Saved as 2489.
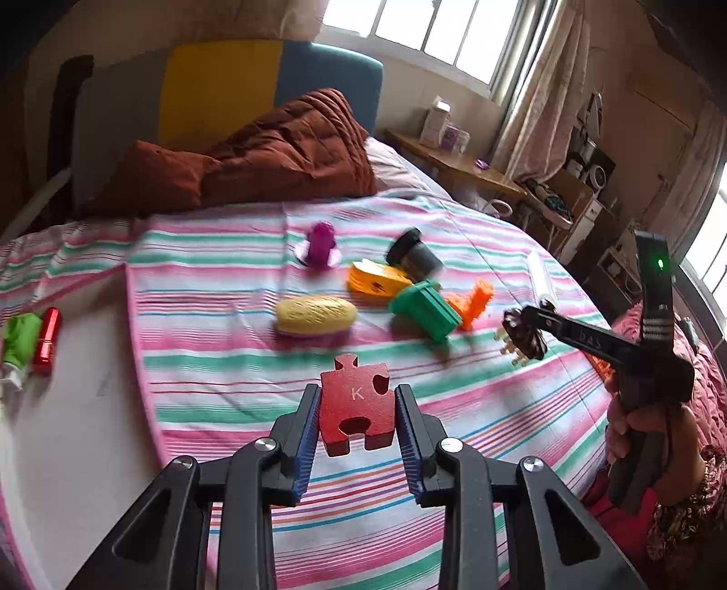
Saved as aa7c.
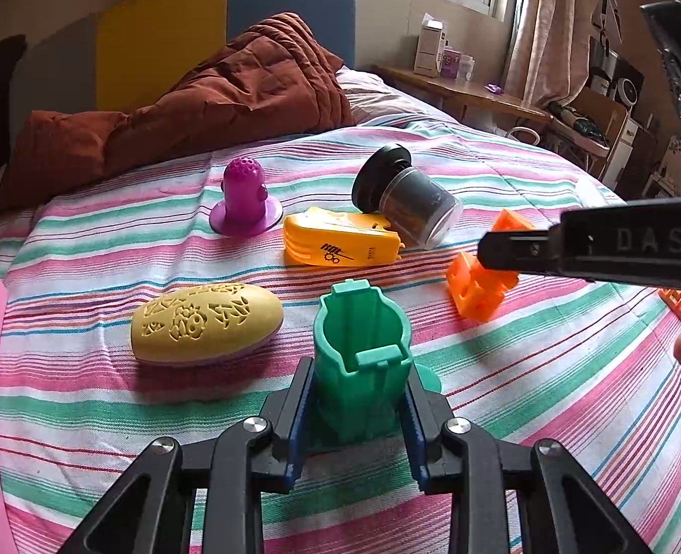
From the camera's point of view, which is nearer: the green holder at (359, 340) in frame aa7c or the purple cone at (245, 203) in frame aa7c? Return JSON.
{"result": "green holder"}

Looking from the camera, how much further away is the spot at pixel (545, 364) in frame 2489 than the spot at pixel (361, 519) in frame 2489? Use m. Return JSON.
{"result_m": 0.153}

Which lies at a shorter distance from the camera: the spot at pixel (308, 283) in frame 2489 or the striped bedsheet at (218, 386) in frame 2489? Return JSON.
{"result": "striped bedsheet at (218, 386) in frame 2489"}

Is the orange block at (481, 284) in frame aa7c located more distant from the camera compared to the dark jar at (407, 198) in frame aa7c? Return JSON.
{"result": false}

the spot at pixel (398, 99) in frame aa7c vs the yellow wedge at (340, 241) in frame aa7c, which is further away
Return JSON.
{"result": "spot at pixel (398, 99) in frame aa7c"}

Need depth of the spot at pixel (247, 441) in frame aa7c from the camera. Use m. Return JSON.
{"result_m": 0.067}

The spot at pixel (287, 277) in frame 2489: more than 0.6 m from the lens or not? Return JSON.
{"result": false}

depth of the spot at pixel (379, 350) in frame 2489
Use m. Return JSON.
{"result_m": 0.254}

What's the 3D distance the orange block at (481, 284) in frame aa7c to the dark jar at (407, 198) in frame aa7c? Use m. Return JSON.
{"result_m": 0.077}

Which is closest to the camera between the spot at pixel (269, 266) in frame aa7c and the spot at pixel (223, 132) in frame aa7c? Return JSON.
{"result": "spot at pixel (269, 266) in frame aa7c"}

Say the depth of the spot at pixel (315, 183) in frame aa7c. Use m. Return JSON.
{"result_m": 0.258}

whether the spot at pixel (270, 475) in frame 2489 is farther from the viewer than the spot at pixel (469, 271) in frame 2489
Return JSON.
{"result": false}

